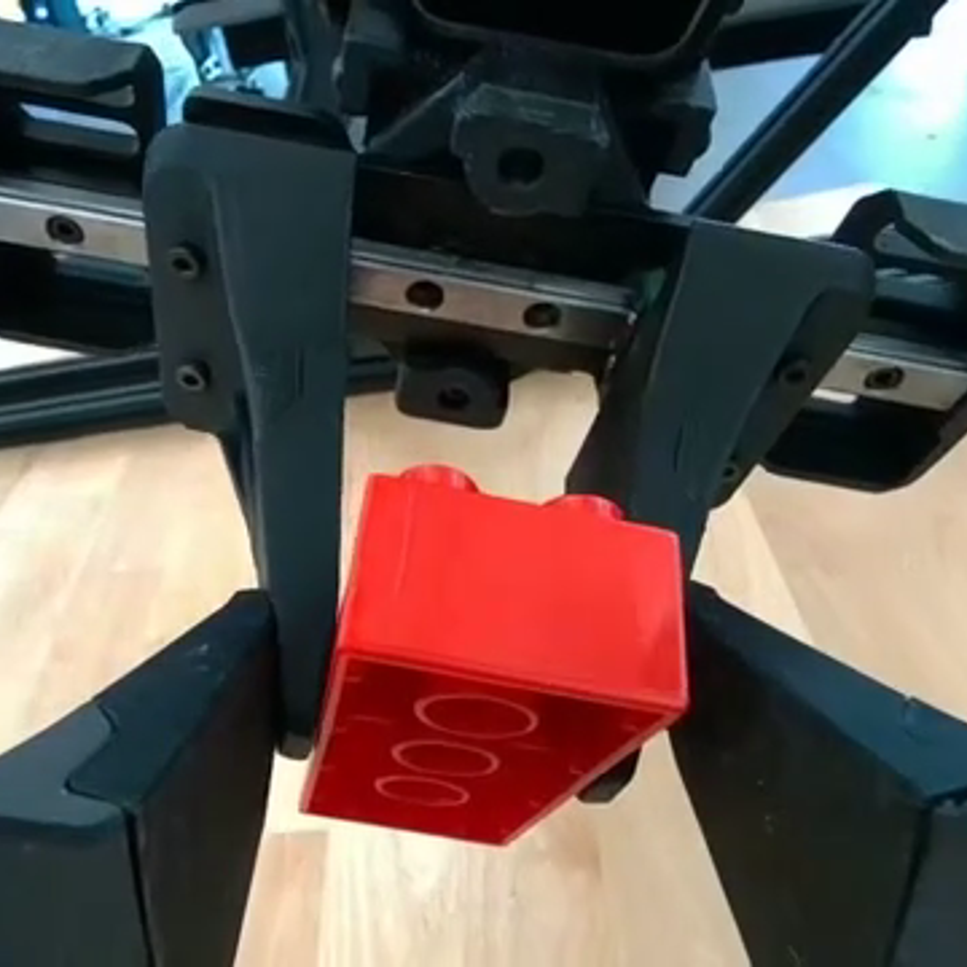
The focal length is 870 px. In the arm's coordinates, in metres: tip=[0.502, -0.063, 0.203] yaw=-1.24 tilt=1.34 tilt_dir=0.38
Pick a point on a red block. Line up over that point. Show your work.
Red block: at (492, 654)
Going straight down, the gripper lands at: (466, 643)
Gap right in the image ≈ 0.003 m
Gap up in the image ≈ -0.017 m
Image right, in the arm's axes = (cos(yaw), sin(yaw)) = (cos(-1.24), sin(-1.24)) = (0.325, -0.946)
Image up, in the arm's axes = (-sin(yaw), cos(yaw)) = (0.946, 0.325)
Move = gap right · image right + gap up · image up = 0.003 · (0.325, -0.946) + (-0.017) · (0.946, 0.325) = (-0.015, -0.008) m
New position = tip + move = (0.502, -0.063) + (-0.015, -0.008) = (0.487, -0.071) m
Distance to move = √((-0.015)² + (-0.008)²) = 0.017 m
Lined up to begin with (within 0.02 m)? 0.017 < 0.02, so yes
